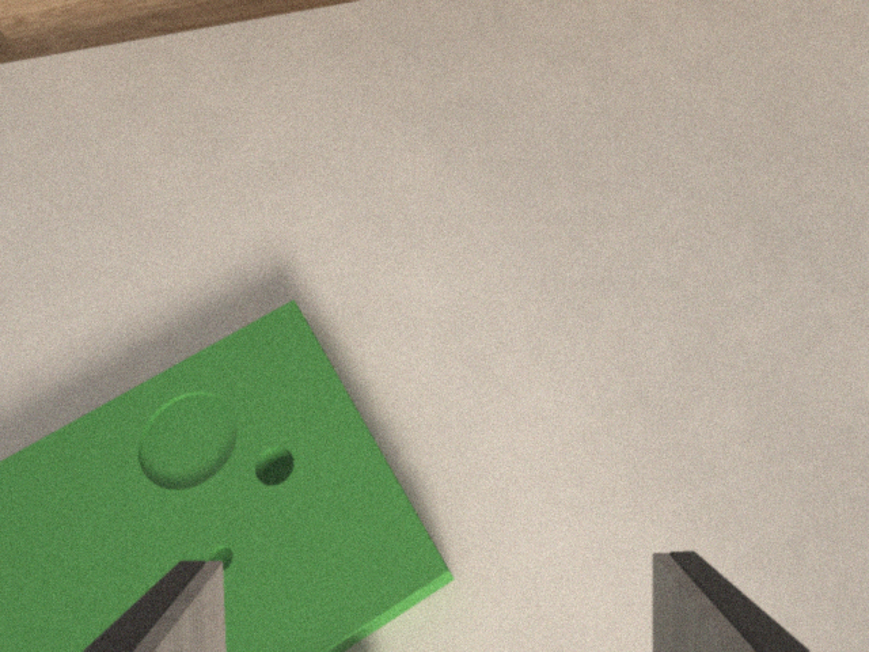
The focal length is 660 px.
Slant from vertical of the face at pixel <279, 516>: 90°
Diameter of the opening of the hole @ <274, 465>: 19 mm
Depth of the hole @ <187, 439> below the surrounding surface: 3 mm
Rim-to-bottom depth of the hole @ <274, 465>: 14 mm
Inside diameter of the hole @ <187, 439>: 49 mm
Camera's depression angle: 60°
